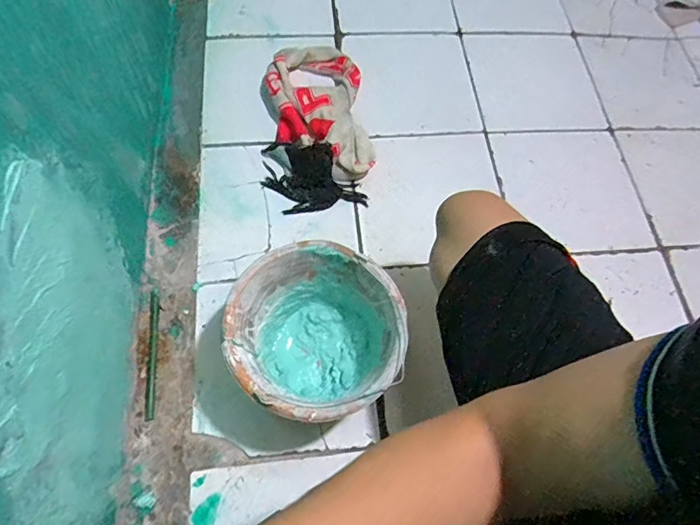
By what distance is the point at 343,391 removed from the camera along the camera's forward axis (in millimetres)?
741

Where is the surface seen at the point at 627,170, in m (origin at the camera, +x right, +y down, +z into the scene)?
(0.617, -0.204, 1.044)

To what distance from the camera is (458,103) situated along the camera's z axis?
1.171 m

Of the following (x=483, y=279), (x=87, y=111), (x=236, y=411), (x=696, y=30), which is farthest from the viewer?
(x=696, y=30)

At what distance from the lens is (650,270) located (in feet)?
2.997

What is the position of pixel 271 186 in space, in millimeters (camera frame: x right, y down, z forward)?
(-155, -150, 953)

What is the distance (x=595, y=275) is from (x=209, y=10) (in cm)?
105.9

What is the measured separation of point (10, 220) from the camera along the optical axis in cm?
47.8

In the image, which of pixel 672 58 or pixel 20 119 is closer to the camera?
pixel 20 119

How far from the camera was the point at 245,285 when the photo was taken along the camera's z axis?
702mm

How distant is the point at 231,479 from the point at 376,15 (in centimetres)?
120.7

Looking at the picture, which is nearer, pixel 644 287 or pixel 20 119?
pixel 20 119

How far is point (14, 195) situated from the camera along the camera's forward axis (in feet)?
1.599

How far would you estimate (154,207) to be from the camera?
0.925 metres

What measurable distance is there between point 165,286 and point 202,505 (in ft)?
1.178

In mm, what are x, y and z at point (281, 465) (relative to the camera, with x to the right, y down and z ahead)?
(-105, 313, 757)

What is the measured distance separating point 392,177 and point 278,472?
57.6 cm

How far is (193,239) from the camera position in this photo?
0.911 m

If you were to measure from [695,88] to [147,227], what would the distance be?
134.8 centimetres

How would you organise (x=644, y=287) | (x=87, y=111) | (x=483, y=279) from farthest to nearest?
(x=644, y=287), (x=87, y=111), (x=483, y=279)

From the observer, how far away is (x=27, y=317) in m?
0.500

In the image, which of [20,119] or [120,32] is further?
[120,32]

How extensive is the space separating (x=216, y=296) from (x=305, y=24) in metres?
0.714
